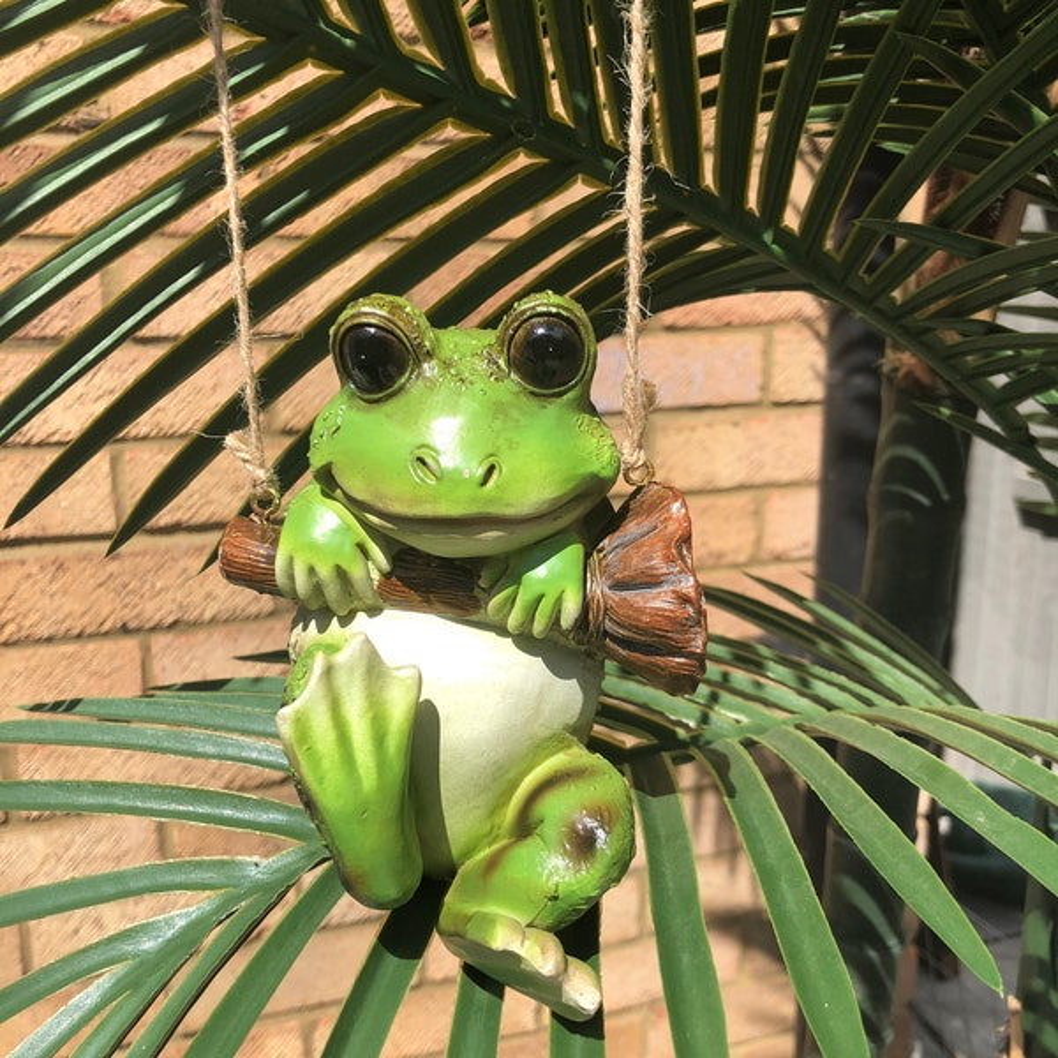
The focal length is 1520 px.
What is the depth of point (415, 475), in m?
0.31
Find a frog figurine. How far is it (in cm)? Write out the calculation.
Position in the image: (466, 685)
Opposite edges: (408, 304), (492, 976)
Size in the image = sqrt((492 - 408)**2 + (976 - 304)**2) = 677 px
Physical size ~ 14.3 cm
Distance from the camera = focal length * physical size / size in the image = 1520 * 14.3 / 677 = 32.1 cm
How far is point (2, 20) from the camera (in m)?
0.34
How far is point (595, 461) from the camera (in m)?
0.32
